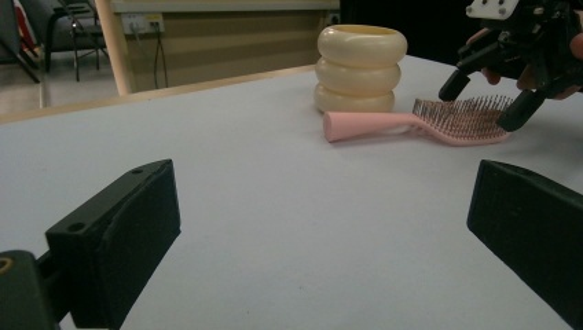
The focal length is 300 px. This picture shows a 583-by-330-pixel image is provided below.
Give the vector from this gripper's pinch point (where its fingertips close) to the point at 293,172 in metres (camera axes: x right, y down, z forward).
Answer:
(-0.008, 0.005, 0.156)

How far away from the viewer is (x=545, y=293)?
72 mm

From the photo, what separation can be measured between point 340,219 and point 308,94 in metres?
0.27

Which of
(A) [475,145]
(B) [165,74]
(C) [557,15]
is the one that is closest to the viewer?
(C) [557,15]

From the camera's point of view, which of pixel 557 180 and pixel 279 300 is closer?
pixel 279 300

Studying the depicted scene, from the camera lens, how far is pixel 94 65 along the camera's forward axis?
118.15 inches

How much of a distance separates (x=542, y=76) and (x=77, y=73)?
3330 millimetres

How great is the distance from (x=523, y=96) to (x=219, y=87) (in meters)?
0.38

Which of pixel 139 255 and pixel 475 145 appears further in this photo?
pixel 475 145

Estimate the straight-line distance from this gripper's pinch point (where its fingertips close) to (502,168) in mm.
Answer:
57

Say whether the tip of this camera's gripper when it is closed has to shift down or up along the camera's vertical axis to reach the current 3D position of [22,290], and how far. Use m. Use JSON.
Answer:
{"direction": "down", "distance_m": 0.018}

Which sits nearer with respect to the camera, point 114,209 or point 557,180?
point 114,209

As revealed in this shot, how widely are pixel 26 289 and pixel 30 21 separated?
3.68 metres

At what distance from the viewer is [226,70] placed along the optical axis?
165.9 cm

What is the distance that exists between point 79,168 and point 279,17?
166.3 cm

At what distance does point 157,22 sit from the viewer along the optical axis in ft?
4.51

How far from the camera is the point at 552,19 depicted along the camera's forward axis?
270 mm

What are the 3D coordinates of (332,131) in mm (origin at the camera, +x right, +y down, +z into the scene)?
(41, -34, 301)

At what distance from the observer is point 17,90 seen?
2363mm

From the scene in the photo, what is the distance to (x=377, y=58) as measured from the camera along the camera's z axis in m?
0.32

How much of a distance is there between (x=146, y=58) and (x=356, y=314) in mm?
1575

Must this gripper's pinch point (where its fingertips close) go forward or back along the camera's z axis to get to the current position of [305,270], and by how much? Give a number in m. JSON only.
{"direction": "forward", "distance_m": 0.065}

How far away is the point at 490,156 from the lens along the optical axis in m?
0.31

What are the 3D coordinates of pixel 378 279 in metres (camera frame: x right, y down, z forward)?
(0.051, 0.067, 0.173)

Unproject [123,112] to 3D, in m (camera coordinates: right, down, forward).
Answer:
(-0.209, -0.066, 0.368)

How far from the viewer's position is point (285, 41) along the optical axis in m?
1.77

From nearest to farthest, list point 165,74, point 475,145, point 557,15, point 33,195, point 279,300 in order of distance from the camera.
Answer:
1. point 279,300
2. point 33,195
3. point 557,15
4. point 475,145
5. point 165,74
